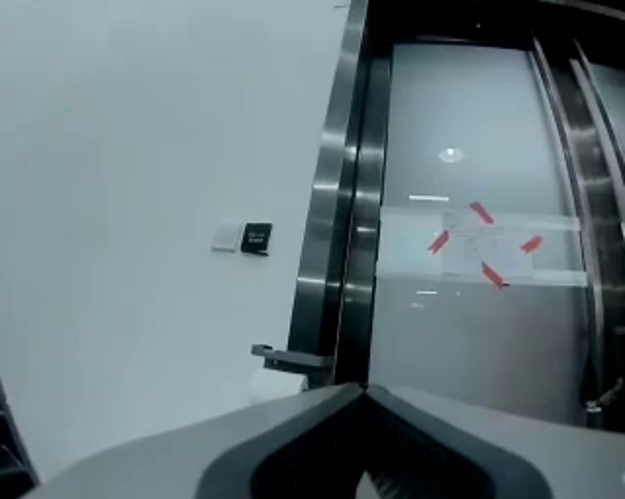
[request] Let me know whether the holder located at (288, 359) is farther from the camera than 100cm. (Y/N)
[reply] N
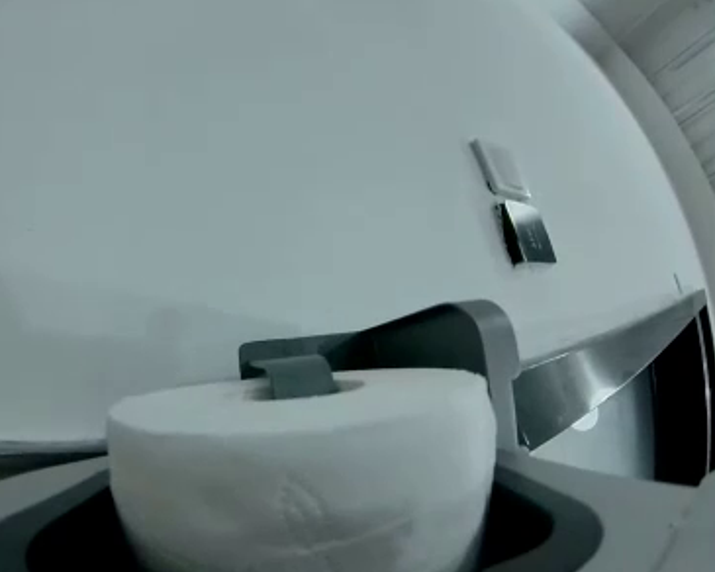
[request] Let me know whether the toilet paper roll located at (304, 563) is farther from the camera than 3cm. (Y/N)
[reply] Y
